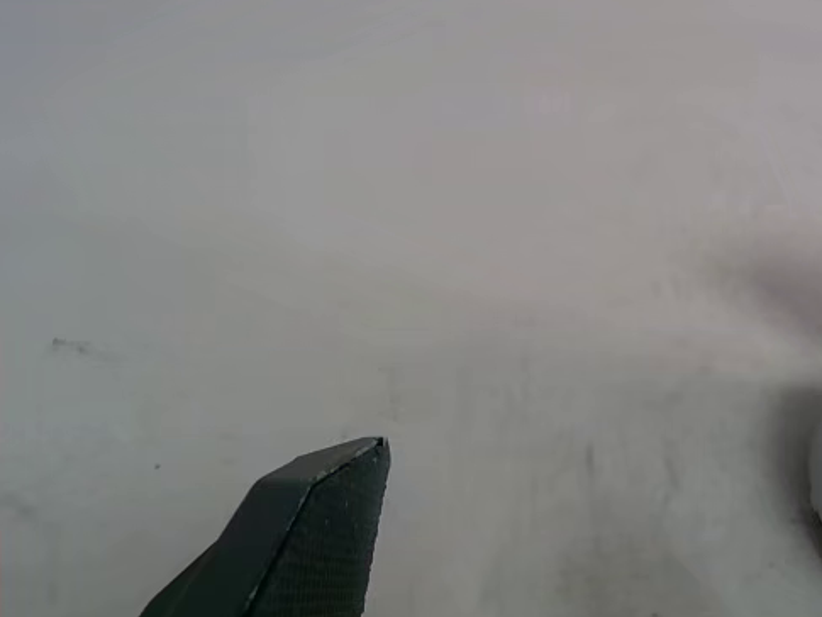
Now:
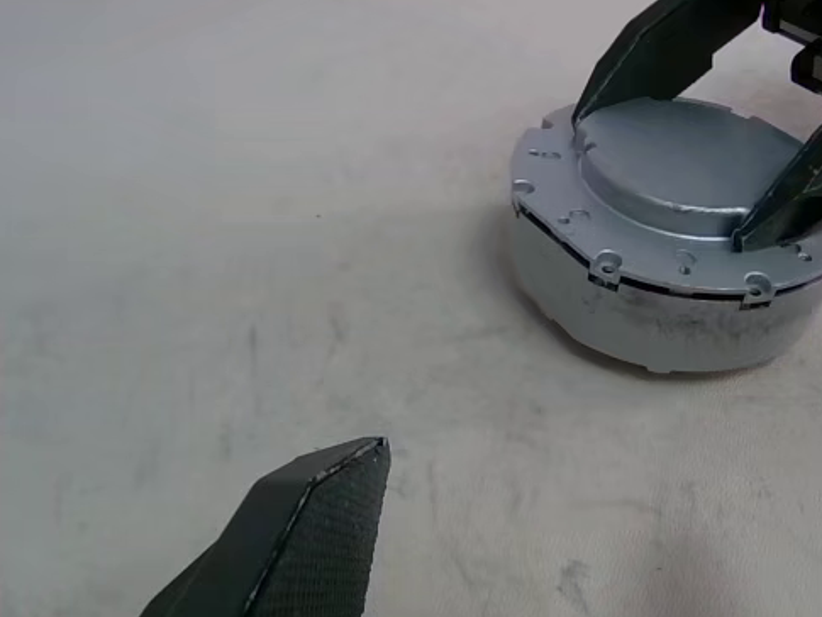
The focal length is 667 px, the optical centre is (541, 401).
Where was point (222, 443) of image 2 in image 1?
[464, 524]
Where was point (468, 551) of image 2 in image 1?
out of view
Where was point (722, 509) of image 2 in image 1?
out of view
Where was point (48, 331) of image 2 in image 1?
[320, 353]
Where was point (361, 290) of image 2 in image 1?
[616, 393]
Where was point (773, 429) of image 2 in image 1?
out of view
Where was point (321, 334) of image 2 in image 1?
[572, 431]
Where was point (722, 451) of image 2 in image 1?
out of view
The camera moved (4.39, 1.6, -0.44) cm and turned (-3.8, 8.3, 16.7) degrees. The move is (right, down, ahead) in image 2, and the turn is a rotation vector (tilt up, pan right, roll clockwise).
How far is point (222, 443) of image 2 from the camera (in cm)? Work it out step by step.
Same point in image 1: (464, 524)
Lens distortion: small
Without the rotation = (464, 524) rotated by (3.8, -8.3, -16.7) degrees = (400, 513)
Parallax in x = 400 - 222 = 178 px
Pixels from centre = 400 - 541 = -141 px
Depth = (focal length * move right - pixels from centre * move ahead) / parallax = (667 * 4.39 - (-141) * (-0.44)) / 178 = (2928.13 - 62.04) / 178 = 2866.09 / 178 = 16.1 cm
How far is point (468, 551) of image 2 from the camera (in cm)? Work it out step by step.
Same point in image 1: out of view, so can't triangulate
Depth by eye ~ 14.5 cm
